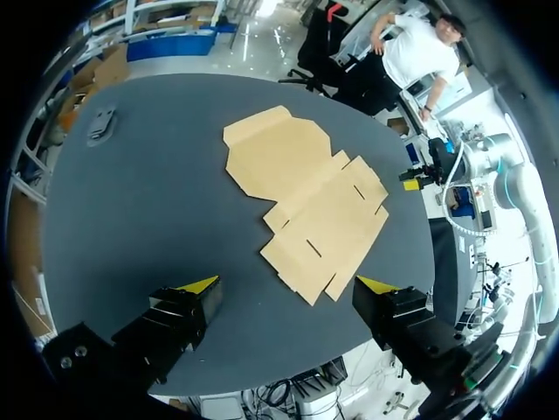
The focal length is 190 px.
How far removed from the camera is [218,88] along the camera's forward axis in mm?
344

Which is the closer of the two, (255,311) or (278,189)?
(255,311)

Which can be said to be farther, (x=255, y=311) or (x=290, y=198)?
(x=290, y=198)

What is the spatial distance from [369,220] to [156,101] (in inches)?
22.96

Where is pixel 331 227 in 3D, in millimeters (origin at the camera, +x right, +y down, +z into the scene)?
(90, 22, 368)

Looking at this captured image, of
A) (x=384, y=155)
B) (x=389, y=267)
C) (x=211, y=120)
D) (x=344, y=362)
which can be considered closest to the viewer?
(x=211, y=120)

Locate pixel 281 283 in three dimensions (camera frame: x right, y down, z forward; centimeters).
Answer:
(-1.0, 11.4, 29.7)

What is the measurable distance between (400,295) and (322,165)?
14.37 inches

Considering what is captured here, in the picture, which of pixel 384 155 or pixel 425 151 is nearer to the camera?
pixel 384 155

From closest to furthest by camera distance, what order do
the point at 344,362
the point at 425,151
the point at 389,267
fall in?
the point at 389,267
the point at 344,362
the point at 425,151

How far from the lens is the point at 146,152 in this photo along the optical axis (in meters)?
0.248

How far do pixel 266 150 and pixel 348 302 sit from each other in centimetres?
35.4

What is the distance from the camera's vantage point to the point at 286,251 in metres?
0.315

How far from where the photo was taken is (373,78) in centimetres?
97.3

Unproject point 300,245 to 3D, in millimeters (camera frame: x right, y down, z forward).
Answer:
(23, 52, 329)

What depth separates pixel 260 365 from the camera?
0.239m

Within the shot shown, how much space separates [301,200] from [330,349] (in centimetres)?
31.3

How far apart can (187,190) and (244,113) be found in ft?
0.703

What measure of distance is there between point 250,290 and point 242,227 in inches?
4.11

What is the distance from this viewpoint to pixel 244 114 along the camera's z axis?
0.353m

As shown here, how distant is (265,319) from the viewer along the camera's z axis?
0.269 m

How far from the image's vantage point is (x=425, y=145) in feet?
8.103

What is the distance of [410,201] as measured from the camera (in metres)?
0.549
